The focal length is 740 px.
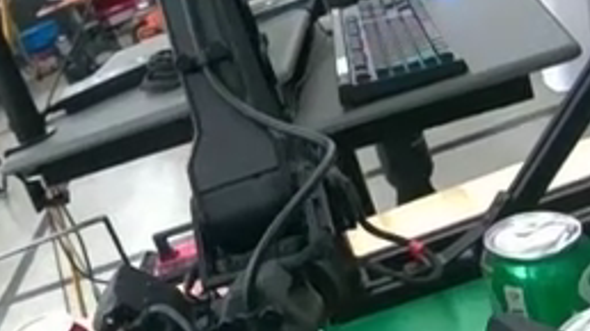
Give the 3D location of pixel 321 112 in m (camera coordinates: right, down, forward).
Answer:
(0.029, -0.067, 0.993)

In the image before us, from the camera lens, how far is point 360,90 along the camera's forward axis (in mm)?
965

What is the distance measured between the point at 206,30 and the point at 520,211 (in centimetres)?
32.9

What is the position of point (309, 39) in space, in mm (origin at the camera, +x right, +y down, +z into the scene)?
(17, -199, 1222)

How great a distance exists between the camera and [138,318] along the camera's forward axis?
1.441 ft

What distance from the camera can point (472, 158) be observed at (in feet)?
9.245

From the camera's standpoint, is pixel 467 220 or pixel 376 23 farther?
pixel 376 23

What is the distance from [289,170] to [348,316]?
0.265m

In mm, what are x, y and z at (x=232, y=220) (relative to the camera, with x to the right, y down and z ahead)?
(-40, 34, 450)

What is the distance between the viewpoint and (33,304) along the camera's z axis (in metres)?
3.010

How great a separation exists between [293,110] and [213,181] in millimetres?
561

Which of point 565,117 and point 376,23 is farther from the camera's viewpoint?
point 376,23

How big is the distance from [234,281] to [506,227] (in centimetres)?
18.9

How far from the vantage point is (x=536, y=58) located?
0.939 m

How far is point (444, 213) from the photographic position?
31.07 inches

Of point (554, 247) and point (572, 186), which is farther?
point (572, 186)

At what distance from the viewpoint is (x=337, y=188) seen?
619 mm

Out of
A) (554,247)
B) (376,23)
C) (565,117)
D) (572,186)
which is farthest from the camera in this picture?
(376,23)

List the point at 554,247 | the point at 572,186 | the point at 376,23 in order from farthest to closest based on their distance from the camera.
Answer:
the point at 376,23, the point at 572,186, the point at 554,247

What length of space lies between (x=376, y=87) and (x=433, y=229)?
256 millimetres

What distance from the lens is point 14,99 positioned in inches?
42.63

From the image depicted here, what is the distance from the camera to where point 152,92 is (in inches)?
44.26

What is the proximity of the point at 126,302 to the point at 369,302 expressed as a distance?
0.293 m
